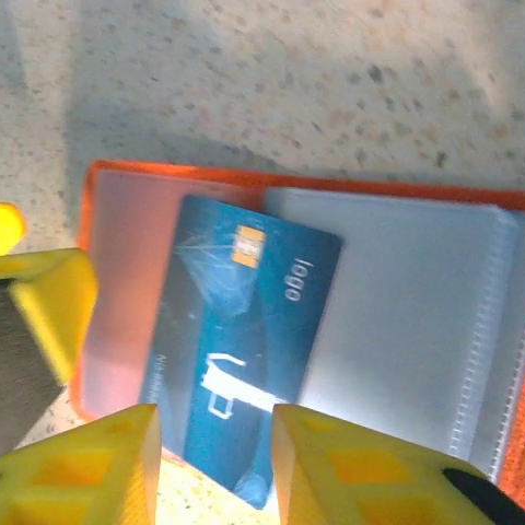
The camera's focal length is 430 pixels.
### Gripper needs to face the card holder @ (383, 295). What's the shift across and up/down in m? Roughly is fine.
Go 0.04 m to the right and 0.02 m up.

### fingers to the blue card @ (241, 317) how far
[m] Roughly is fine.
About 0.04 m straight-line.

